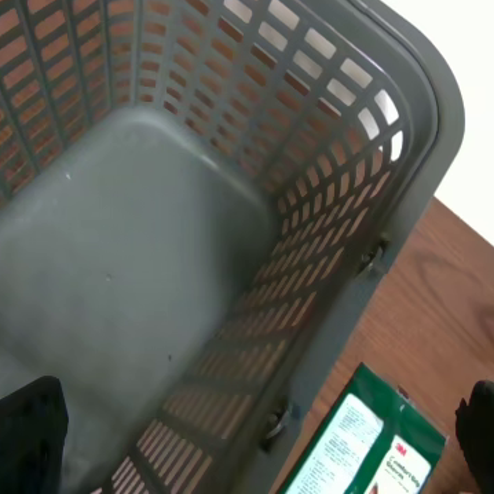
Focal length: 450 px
[request] teleop check: sideways distance from claw to the green package at x=373, y=450?
[reply] 11.4 centimetres to the right
[request] Looking through the wrist camera, do I go up or down to face the green package at x=373, y=450 head-on?
[reply] down
[request] Robot, how far forward along the gripper's pointing direction is the green package at x=373, y=450 from your fingertips?
[reply] 26.7 centimetres
